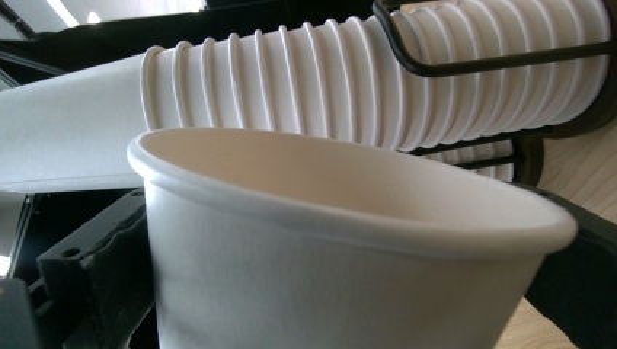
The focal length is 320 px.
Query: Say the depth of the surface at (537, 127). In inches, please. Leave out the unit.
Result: 8.0
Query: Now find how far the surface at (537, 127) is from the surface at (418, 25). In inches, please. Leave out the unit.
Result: 4.3
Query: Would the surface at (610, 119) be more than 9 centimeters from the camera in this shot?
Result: yes
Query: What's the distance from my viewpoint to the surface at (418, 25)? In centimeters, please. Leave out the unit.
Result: 16.9
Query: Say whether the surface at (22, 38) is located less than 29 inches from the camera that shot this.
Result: no
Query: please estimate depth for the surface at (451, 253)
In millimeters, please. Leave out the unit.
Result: 46
